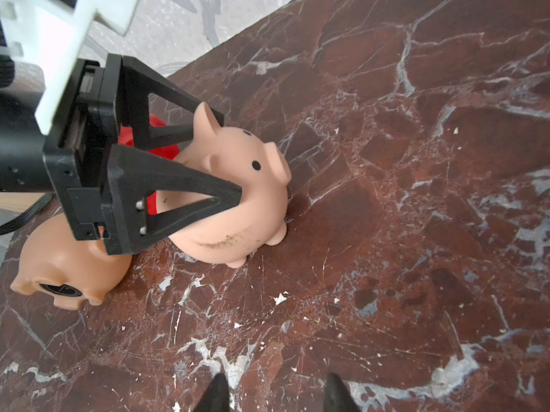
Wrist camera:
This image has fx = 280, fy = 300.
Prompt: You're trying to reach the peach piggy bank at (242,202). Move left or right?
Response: Left

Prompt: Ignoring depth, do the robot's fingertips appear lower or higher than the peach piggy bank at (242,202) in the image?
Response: Lower

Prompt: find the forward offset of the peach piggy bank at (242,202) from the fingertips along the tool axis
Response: ~13.0 centimetres

